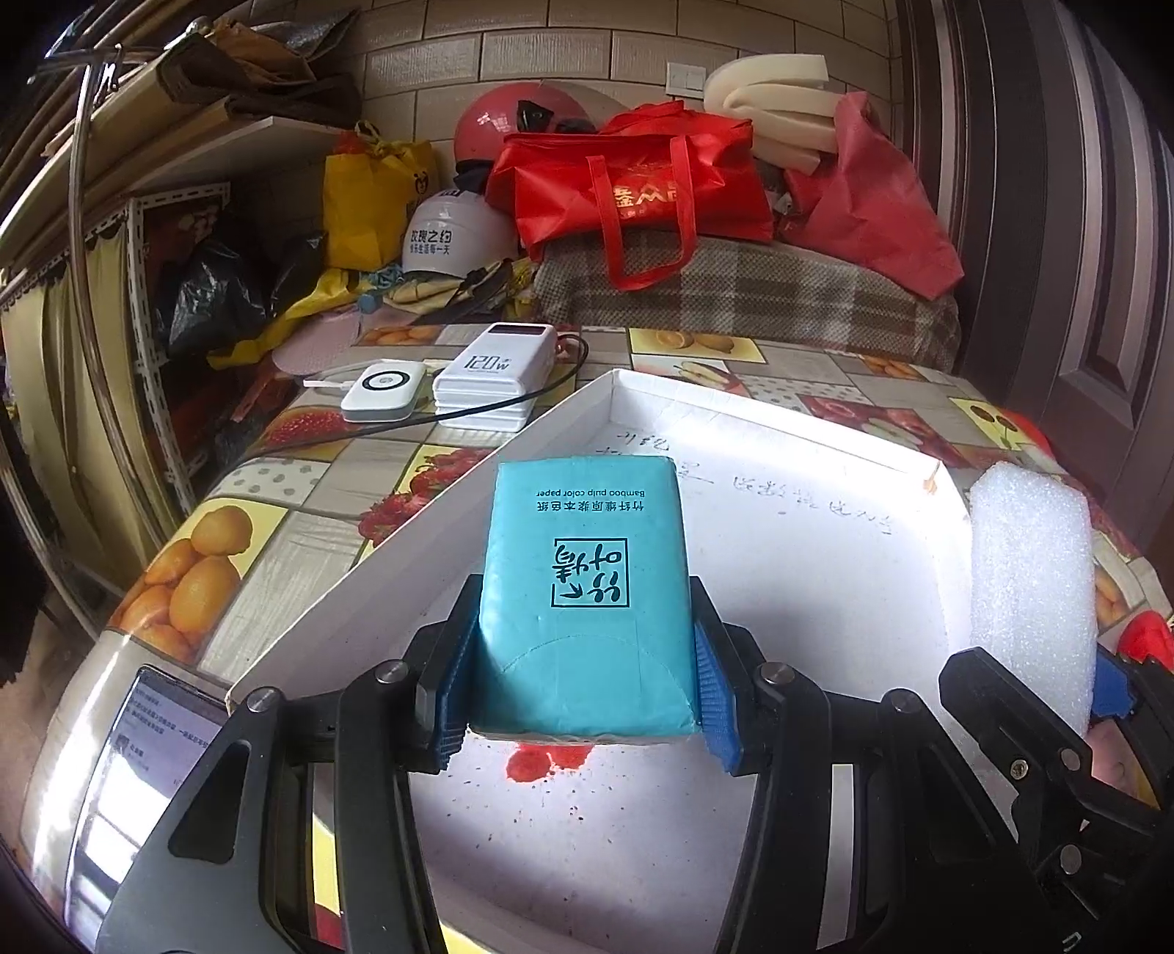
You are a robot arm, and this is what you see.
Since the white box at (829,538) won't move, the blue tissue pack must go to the right in the image to meet it.
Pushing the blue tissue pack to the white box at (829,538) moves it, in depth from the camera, farther
